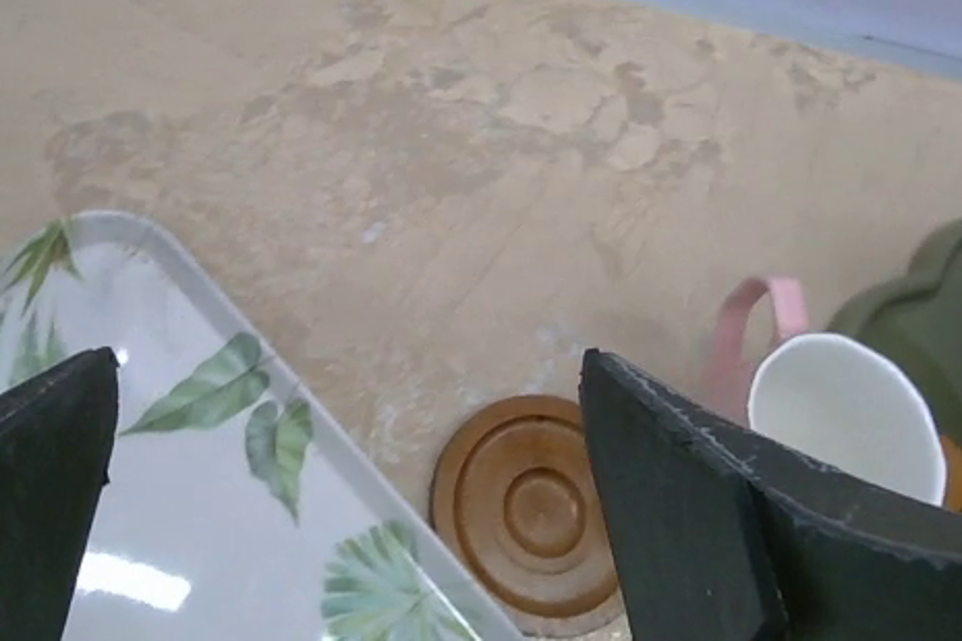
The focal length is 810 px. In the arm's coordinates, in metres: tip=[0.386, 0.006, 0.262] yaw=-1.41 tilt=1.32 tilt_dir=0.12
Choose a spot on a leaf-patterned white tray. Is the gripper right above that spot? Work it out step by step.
Leaf-patterned white tray: pixel (264, 583)
Going straight down, the gripper lands at: (284, 536)
Offset right in the picture ≈ -0.007 m
Offset up in the picture ≈ -0.020 m
Picture right, in the arm's axes = (cos(yaw), sin(yaw)) = (cos(-1.41), sin(-1.41)) = (0.160, -0.987)
Picture up, in the arm's axes = (-sin(yaw), cos(yaw)) = (0.987, 0.160)
Move = offset right * picture right + offset up * picture up = -0.007 * (0.160, -0.987) + (-0.020) * (0.987, 0.160) = (-0.021, 0.004) m
Goal = tip + move = (0.386, 0.006) + (-0.021, 0.004) = (0.365, 0.010) m
Length of the move = sqrt((-0.021)^2 + 0.004^2) = 0.021 m
Lined up (within 0.02 m)? 0.021 >= 0.02, so no
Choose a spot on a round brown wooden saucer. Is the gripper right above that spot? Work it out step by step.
Round brown wooden saucer: pixel (517, 511)
Going straight down, the gripper lands at: (284, 536)
Offset right in the picture ≈ 0.109 m
Offset up in the picture ≈ 0.013 m
Picture right, in the arm's axes = (cos(yaw), sin(yaw)) = (cos(-1.41), sin(-1.41)) = (0.160, -0.987)
Picture up, in the arm's axes = (-sin(yaw), cos(yaw)) = (0.987, 0.160)
Move = offset right * picture right + offset up * picture up = 0.109 * (0.160, -0.987) + 0.013 * (0.987, 0.160) = (0.030, -0.106) m
Goal = tip + move = (0.386, 0.006) + (0.030, -0.106) = (0.416, -0.100) m
Length of the move = sqrt(0.030^2 + (-0.106)^2) = 0.110 m
Lined up (within 0.02 m)? 0.110 >= 0.02, so no
